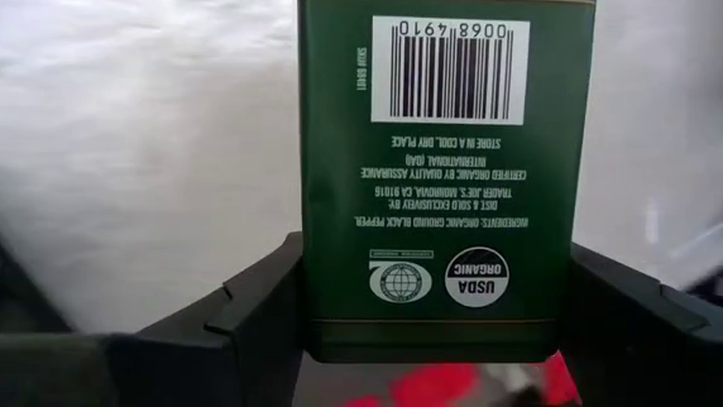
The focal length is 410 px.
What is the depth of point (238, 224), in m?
0.29
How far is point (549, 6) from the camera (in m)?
0.07
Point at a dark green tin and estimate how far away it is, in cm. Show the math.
Position in the image: (446, 39)
Edge pixels: (302, 156), (579, 156)
Size in the image = 579 − 302 = 277 px
Real size ≈ 5.1 cm
Depth = focal length × real size / size in the image = 410 × 5.1 / 277 = 7.5 cm
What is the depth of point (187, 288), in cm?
29.7
